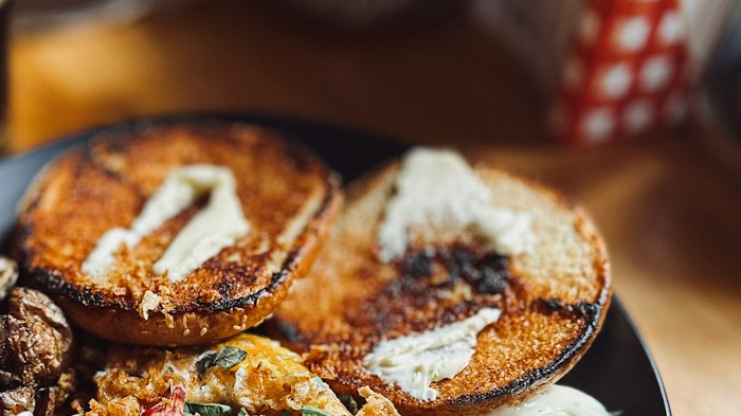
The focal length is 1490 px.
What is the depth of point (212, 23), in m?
0.712
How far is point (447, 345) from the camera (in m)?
0.488
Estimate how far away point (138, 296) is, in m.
0.483
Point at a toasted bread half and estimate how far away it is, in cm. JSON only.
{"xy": [452, 294], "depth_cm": 50.6}
